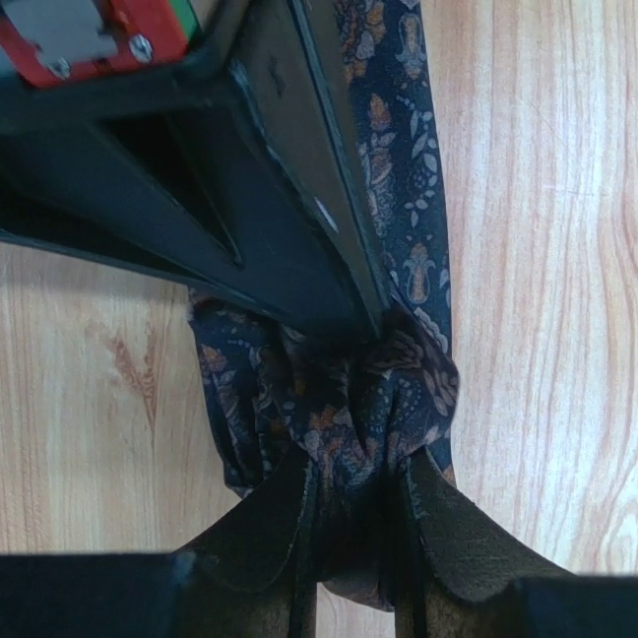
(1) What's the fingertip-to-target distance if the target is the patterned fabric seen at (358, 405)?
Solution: 2.2 centimetres
